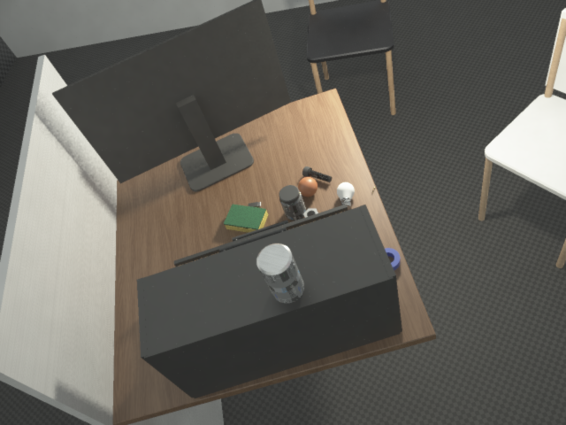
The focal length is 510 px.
What distance separates the can near (280,273) from the camera?

Around 0.91 metres.

The point at (422,291): less than 1 metre from camera? Return a boolean.

false

ok so the point at (393,317) and the point at (378,136), which one is further away from the camera in this shot

The point at (378,136) is the farther one.

Estimate depth: the monitor near (183,99).

Its depth is about 1.44 metres.

Depth of the ball near (308,187) from the viewer?

Looks like 1.45 metres.

How far does the point at (239,167) lie from the point of view of this shot?

Somewhere near 1.61 metres.

